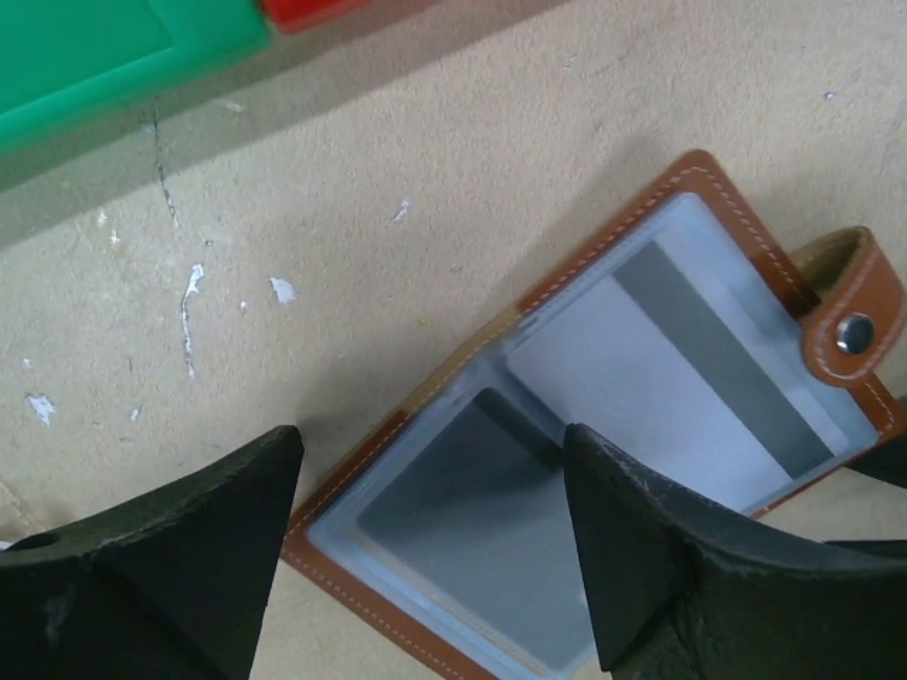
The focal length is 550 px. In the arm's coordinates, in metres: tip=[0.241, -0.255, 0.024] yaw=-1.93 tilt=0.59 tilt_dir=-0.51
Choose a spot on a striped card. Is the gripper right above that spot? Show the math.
Striped card: pixel (680, 369)
Going straight down, the gripper lands at: (430, 435)
Gap right in the image: about 0.067 m
Gap up in the image: about 0.019 m
Image right, in the arm's axes = (cos(yaw), sin(yaw)) = (cos(-1.93), sin(-1.93)) = (-0.352, -0.936)
Image up, in the arm's axes = (-sin(yaw), cos(yaw)) = (0.936, -0.352)
Move = gap right * image right + gap up * image up = 0.067 * (-0.352, -0.936) + 0.019 * (0.936, -0.352) = (-0.006, -0.069) m
New position = tip + move = (0.241, -0.255) + (-0.006, -0.069) = (0.235, -0.324) m
Distance to move = sqrt((-0.006)^2 + (-0.069)^2) = 0.069 m
Lined up (within 0.02 m)? 0.069 >= 0.02, so no
